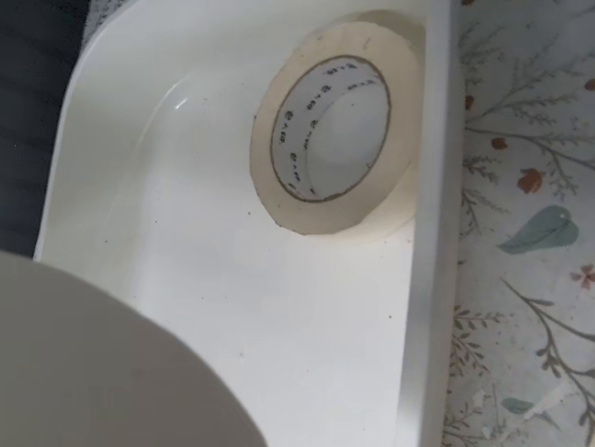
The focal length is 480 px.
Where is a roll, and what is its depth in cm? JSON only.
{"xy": [338, 115], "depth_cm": 32.2}
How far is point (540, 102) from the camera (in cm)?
23.8
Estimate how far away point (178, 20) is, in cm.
35.9
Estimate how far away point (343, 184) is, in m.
0.313
